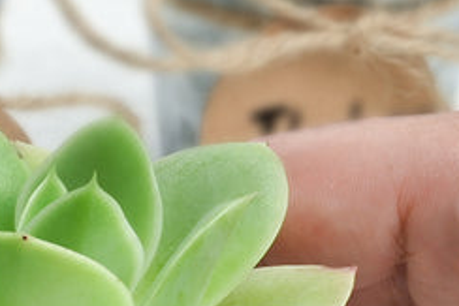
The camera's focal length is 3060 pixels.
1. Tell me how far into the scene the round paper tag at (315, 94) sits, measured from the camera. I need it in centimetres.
About 58.4 cm
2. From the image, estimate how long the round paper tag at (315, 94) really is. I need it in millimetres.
About 43 mm
